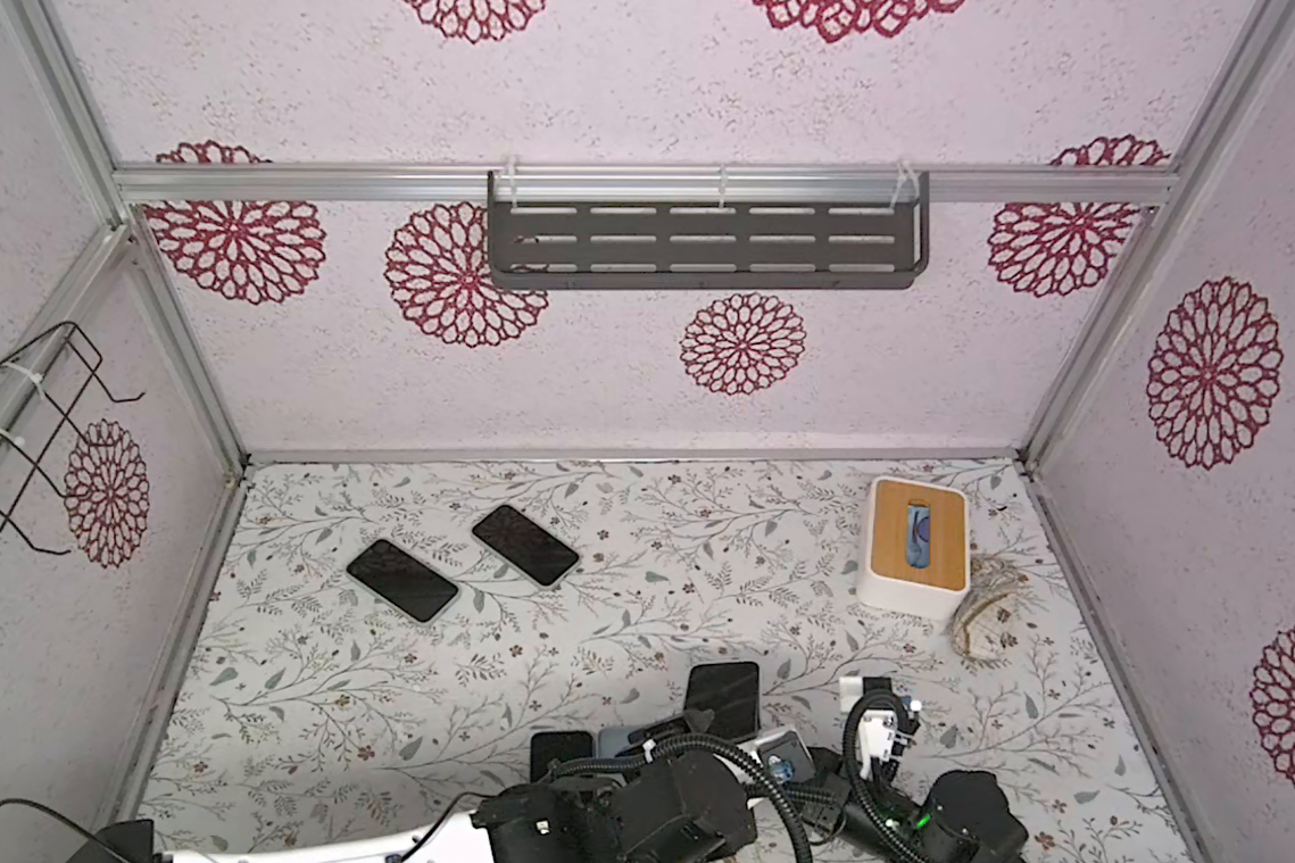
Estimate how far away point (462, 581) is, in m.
1.093
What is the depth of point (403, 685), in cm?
100.5
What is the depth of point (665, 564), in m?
1.117
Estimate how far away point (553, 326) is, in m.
1.115
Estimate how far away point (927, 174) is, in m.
0.920
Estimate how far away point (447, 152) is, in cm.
93.2
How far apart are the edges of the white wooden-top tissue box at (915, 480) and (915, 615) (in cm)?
18.8
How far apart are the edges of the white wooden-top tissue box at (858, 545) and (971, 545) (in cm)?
14.4
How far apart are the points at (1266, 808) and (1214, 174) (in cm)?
67.5
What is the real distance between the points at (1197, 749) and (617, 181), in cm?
91.8
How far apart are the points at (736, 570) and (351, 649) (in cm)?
49.7
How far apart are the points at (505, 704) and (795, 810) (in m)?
0.384
